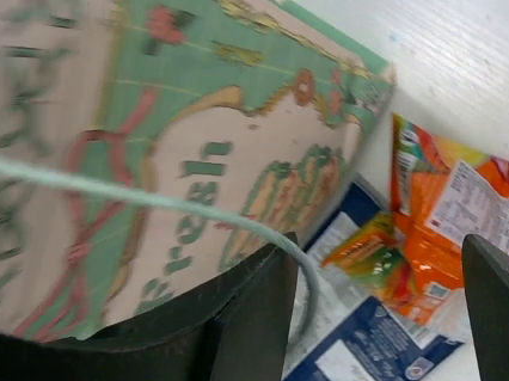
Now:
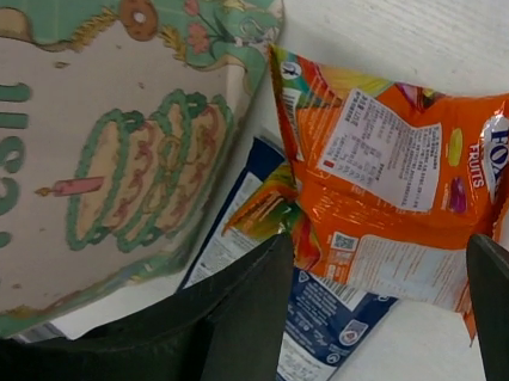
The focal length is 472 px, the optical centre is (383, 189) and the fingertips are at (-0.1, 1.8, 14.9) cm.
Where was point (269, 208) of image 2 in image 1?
[370, 251]
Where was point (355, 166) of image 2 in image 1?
[456, 228]
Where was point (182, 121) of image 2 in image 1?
[313, 170]
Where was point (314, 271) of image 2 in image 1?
[399, 311]
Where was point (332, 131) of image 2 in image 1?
[440, 195]
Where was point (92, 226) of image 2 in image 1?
[236, 253]
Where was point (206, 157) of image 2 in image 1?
[320, 200]
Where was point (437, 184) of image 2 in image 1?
out of view
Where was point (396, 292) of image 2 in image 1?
[467, 338]
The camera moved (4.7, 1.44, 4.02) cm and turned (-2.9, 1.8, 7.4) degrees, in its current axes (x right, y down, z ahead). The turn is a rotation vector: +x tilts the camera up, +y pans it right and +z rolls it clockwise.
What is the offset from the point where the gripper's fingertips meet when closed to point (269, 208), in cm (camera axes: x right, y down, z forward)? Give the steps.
Match in image 1: (370, 251)
Lens distortion: small
Corrected for the turn = (370, 251) rotated by (2.9, -1.8, -7.4) degrees = (362, 229)
Shift in x = 362 - 269 = 93 px
Pixels from centre = 362 - 383 = -21 px
Depth = (focal length * move right - pixels from centre * move ahead) / shift = (472 * 4.7 - (-21) * 4.02) / 93 = (2218.4 - (-84.42)) / 93 = 2302.82 / 93 = 24.8 cm
Right of the camera = (x - centre x) * depth / focal length = (269 - 383) * 24.8 / 472 = -6.0 cm
Down from the camera = (y - centre y) * depth / focal length = (208 - 189) * 24.8 / 472 = 1.0 cm
From the fingertips = (right, down, depth) - fingertips = (-6.0, 1.0, 24.8) - (-0.1, 1.8, 14.9) = (-5.9, -0.8, 9.9) cm
Is that point where the fingertips would close? no
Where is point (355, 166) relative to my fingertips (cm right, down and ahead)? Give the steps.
Match in image 1: (456, 228)
Lens distortion: small
Corrected for the turn = (456, 228) rotated by (2.9, -1.8, -7.4) degrees = (444, 195)
Shift in x = 444 - 355 = 89 px
Pixels from centre = 444 - 383 = 61 px
Depth = (focal length * move right - pixels from centre * move ahead) / shift = (472 * 4.7 - 61 * 4.02) / 89 = (2218.4 - 245.22) / 89 = 1973.18 / 89 = 22.2 cm
Right of the camera = (x - centre x) * depth / focal length = (355 - 383) * 22.2 / 472 = -1.3 cm
Down from the camera = (y - centre y) * depth / focal length = (166 - 189) * 22.2 / 472 = -1.1 cm
From the fingertips = (right, down, depth) - fingertips = (-1.3, -1.1, 22.2) - (-0.1, 1.8, 14.9) = (-1.2, -2.9, 7.3) cm
Is that point where the fingertips would close? no
